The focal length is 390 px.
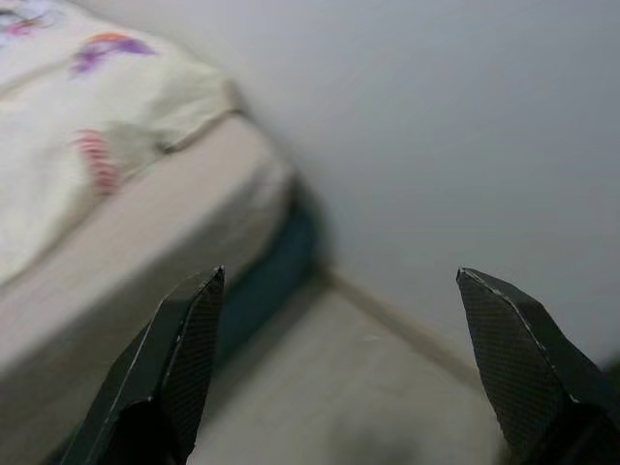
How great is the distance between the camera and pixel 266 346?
811 millimetres

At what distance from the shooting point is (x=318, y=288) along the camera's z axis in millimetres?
883

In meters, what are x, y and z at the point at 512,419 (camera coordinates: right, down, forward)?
(0.042, 0.039, 0.081)

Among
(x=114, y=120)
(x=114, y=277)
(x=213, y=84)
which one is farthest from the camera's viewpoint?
(x=213, y=84)

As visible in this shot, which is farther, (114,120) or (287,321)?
(287,321)

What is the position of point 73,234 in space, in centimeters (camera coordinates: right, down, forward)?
(-29.3, 0.3, 48.4)

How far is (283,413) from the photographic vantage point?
0.757 m

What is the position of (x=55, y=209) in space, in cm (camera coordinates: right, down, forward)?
(-31.3, -2.8, 48.1)

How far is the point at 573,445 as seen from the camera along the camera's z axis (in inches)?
2.67

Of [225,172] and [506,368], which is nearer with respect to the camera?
[506,368]

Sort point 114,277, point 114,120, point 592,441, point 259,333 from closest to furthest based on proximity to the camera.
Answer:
point 592,441 → point 114,277 → point 114,120 → point 259,333

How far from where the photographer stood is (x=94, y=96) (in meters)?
0.554

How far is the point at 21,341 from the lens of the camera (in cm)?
40.6

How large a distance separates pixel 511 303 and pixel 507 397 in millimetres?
20

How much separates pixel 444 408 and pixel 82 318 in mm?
660

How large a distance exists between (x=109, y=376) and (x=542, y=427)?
0.079 meters

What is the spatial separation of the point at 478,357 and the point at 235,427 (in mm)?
751

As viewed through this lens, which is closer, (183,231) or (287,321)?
(183,231)

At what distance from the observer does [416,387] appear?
783 mm

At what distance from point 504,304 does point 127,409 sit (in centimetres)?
7.7

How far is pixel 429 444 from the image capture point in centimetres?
74.4

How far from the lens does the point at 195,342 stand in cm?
8.3

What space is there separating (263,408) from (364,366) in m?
0.215
